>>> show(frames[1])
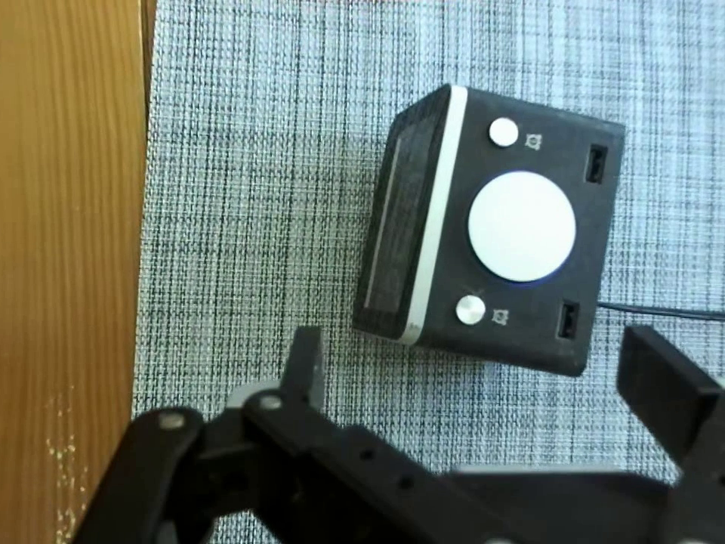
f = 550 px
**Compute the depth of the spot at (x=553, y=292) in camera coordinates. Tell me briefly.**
About 20.5 cm from the camera.

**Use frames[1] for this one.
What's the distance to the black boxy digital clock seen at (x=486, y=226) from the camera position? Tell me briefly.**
Close to 19.9 cm.

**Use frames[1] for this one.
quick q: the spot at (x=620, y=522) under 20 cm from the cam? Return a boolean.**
true

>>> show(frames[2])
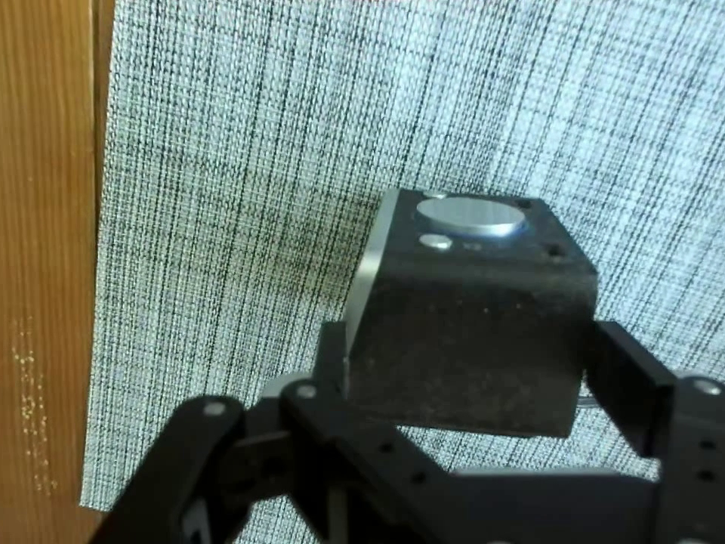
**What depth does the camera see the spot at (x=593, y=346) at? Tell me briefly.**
The camera is 15.7 cm from the spot at (x=593, y=346).

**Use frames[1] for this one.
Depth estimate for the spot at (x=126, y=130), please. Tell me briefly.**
About 25.7 cm.

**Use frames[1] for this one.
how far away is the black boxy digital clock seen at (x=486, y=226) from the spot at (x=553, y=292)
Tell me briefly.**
I get 3.6 cm.

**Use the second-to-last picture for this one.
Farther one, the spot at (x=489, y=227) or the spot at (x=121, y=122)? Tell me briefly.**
The spot at (x=121, y=122).

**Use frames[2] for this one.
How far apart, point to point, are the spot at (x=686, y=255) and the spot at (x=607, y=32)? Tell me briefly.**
Around 10.8 cm.

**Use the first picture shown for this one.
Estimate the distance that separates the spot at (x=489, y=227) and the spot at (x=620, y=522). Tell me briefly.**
It comes to 12.8 cm.

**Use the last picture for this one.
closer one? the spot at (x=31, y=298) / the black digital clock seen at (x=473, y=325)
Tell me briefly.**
It looks like the black digital clock seen at (x=473, y=325) is nearer.

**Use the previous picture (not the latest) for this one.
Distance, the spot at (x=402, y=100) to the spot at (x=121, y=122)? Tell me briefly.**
About 13.2 cm apart.

